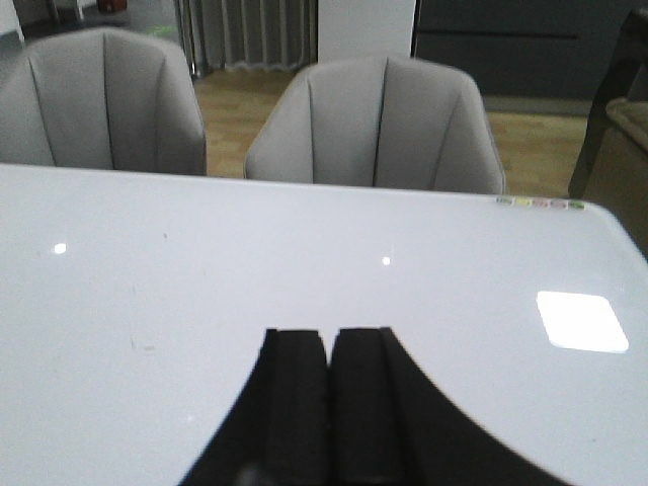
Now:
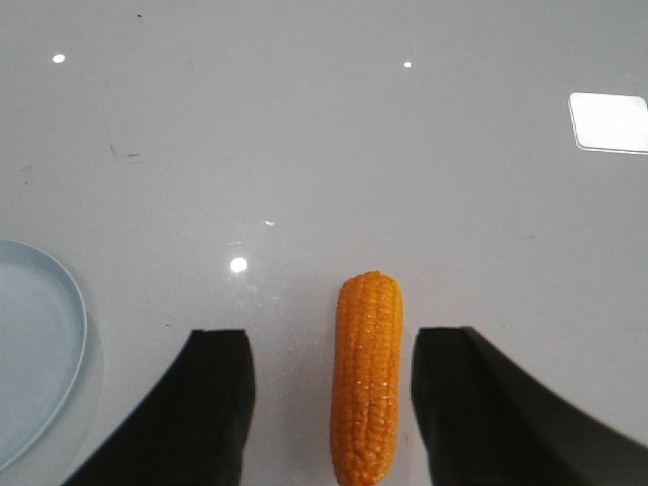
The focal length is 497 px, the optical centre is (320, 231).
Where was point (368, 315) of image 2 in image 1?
out of view
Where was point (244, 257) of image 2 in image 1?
hidden
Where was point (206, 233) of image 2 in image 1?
[206, 421]
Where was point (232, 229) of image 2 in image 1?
hidden
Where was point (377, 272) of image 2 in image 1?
hidden
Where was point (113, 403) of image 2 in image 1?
out of view
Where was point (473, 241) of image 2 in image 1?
hidden
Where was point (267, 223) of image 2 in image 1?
hidden
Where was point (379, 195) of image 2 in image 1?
hidden
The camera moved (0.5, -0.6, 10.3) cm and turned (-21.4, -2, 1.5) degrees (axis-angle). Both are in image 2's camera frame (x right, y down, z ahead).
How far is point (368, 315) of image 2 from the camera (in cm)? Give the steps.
Same point in image 1: out of view, so can't triangulate
Depth by eye ≈ 31.2 cm
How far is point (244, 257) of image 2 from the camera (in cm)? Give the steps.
Same point in image 1: hidden, so can't triangulate
Depth by eye ≈ 39.0 cm
